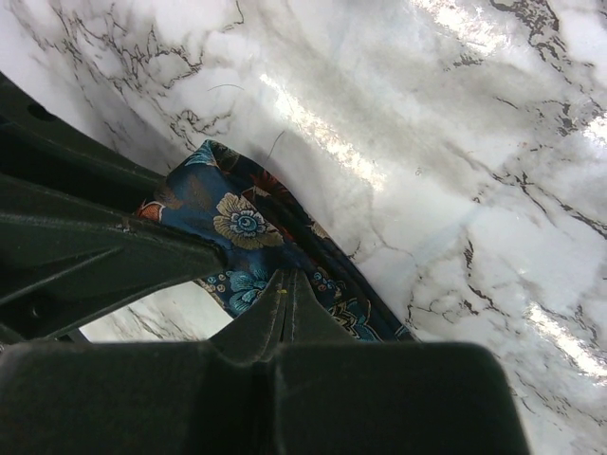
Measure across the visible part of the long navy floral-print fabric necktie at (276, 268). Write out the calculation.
Actual size ≈ 5.1 cm
Endpoints: (228, 313), (321, 227)
Size in pixels = √((321 - 228)² + (313 - 227)²) = 127 px
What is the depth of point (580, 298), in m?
0.12
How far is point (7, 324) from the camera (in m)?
0.13
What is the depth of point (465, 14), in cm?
11.0
